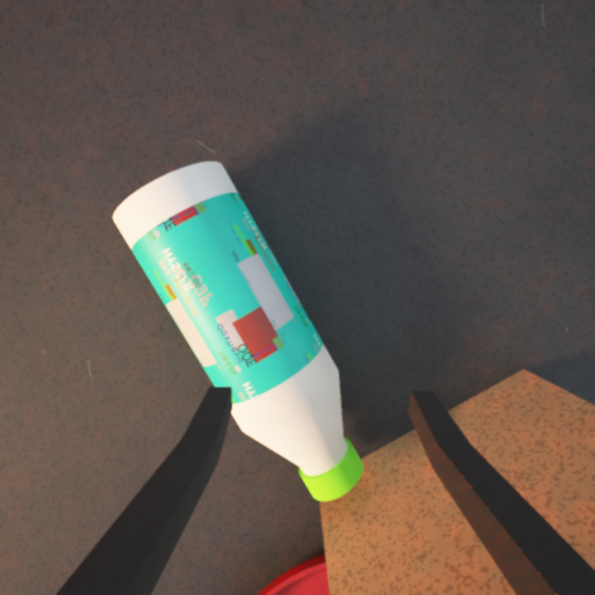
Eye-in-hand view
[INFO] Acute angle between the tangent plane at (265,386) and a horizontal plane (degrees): 3
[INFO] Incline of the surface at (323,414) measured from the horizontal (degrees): 40
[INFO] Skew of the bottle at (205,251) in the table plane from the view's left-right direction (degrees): 61
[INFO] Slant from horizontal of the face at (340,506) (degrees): 90
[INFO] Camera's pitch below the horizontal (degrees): 83
